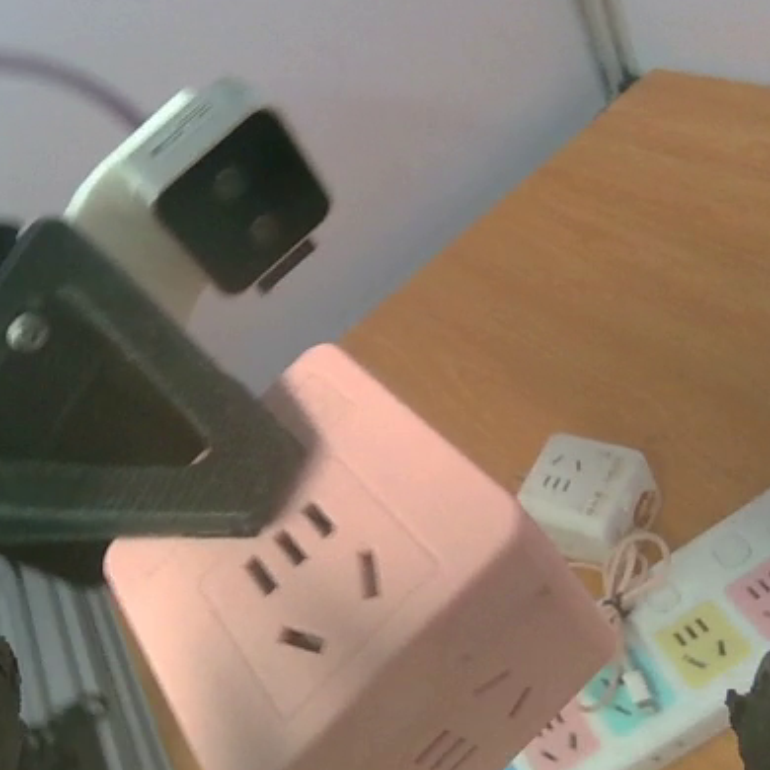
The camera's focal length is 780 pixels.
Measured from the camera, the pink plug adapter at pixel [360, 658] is 10.5 centimetres away.
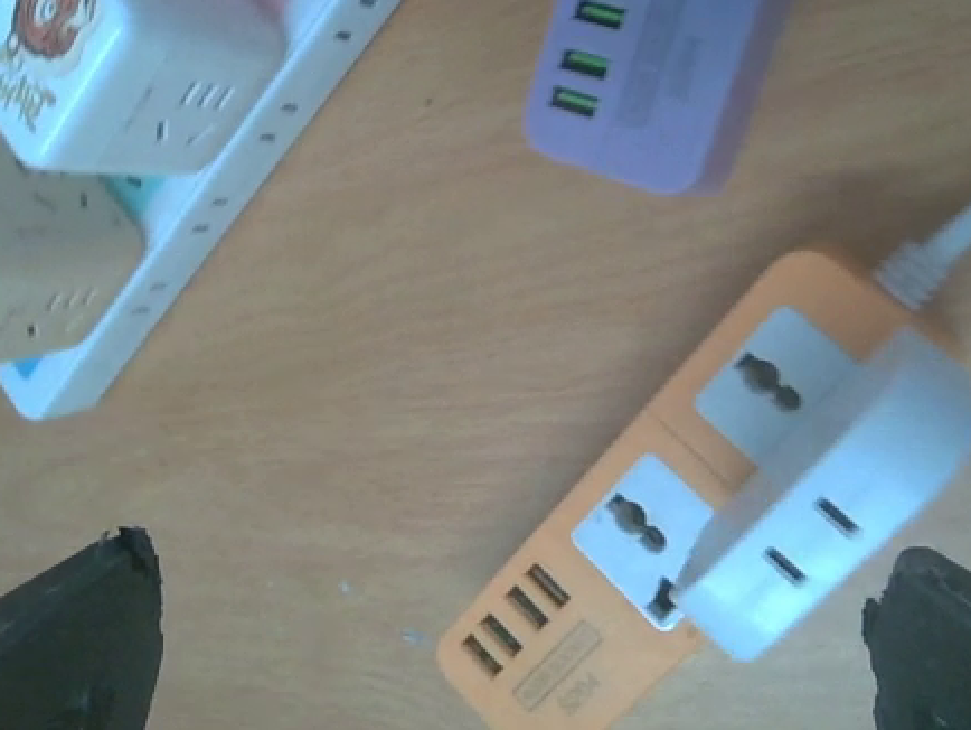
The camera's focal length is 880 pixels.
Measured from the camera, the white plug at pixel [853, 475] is 14.0 centimetres away.
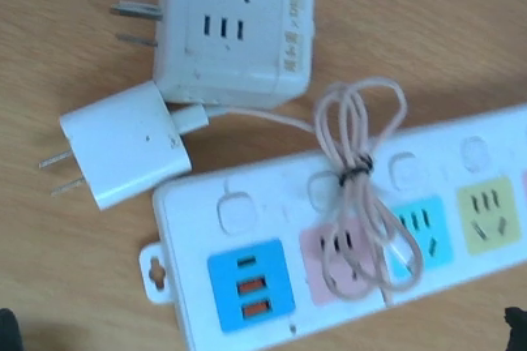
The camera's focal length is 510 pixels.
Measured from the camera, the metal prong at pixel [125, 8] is 22.5 centimetres away.
